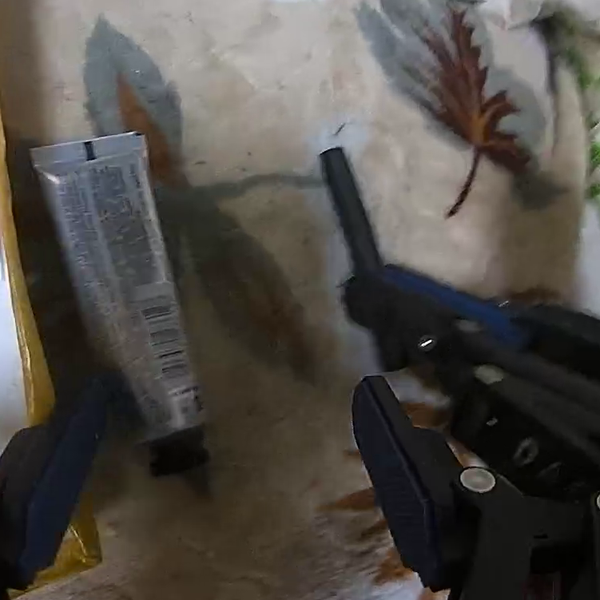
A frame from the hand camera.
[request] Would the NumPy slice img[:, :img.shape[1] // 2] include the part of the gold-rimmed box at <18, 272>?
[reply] yes
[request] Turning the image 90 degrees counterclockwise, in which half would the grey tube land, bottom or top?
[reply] bottom
